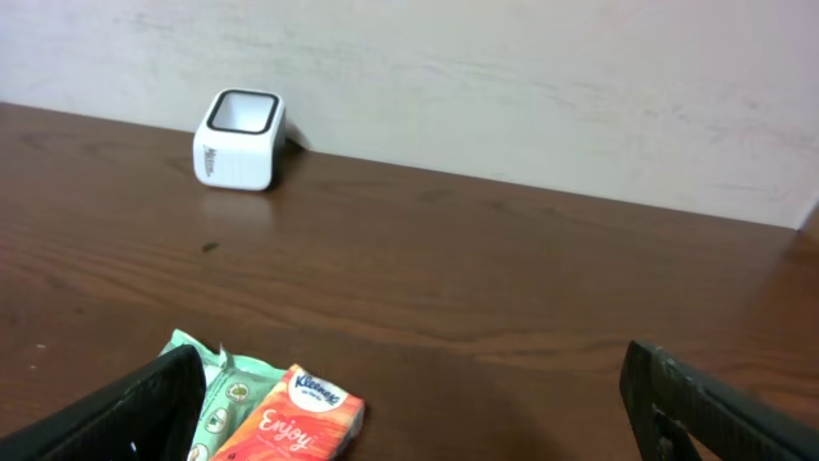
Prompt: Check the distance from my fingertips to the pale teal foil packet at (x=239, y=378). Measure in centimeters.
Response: approx 17.9 cm

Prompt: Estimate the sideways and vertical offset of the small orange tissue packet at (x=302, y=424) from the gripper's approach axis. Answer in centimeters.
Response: Move 5.4 cm left and 11.0 cm down.

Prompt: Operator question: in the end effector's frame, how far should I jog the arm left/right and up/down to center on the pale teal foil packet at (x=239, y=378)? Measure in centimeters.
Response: Move the gripper 9.6 cm left and 10.6 cm down.

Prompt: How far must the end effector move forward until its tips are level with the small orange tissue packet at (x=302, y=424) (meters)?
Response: It's 0.081 m.

